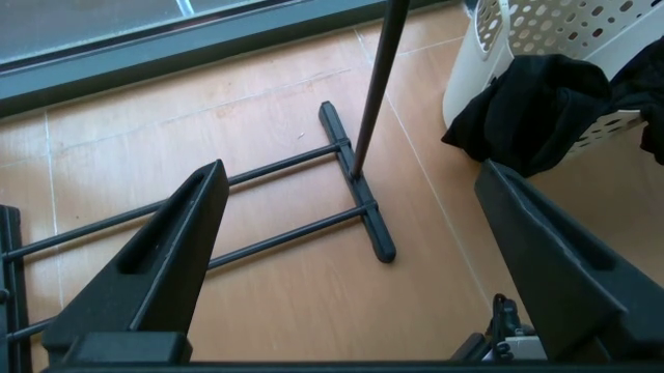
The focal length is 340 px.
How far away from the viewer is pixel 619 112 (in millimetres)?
494

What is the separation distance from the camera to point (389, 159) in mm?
800

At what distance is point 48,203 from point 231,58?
52.9 cm

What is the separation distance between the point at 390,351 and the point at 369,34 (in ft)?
2.502

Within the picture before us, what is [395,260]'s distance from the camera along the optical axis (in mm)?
720

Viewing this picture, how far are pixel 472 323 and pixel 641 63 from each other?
53.9 centimetres

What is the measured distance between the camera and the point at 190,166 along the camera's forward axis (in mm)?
756

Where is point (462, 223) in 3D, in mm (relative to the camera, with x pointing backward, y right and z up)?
(-754, 301, -86)

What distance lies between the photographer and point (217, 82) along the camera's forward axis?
0.839 m

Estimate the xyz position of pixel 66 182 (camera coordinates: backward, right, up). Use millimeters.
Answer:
(-739, -570, 4)

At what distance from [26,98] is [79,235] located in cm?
35.9

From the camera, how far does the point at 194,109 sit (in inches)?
31.84

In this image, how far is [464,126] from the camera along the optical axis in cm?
60.6

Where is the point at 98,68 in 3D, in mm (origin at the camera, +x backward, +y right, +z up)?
(-796, -540, 273)

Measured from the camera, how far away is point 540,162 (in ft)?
1.764

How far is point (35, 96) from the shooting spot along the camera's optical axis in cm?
76.9

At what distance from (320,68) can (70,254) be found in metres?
0.692

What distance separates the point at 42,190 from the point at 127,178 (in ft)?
0.595
